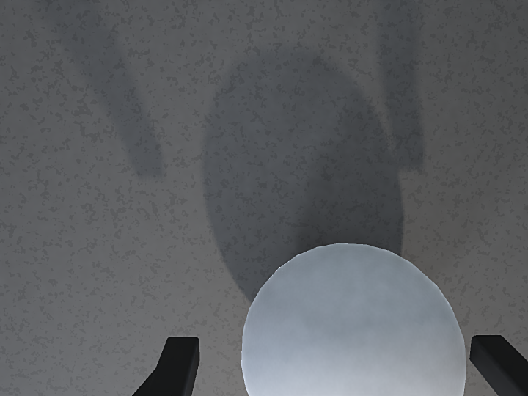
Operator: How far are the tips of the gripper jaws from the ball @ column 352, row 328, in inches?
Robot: The fingertips are 0.8 inches from the ball @ column 352, row 328.
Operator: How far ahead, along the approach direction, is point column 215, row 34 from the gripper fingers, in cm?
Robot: 4.0 centimeters.
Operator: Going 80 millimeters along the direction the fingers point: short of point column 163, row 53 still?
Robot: No.
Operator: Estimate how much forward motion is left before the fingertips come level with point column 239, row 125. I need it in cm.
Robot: Around 3.8 centimeters forward.
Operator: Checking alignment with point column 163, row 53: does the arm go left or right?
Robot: Left!
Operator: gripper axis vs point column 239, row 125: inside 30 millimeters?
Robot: No.
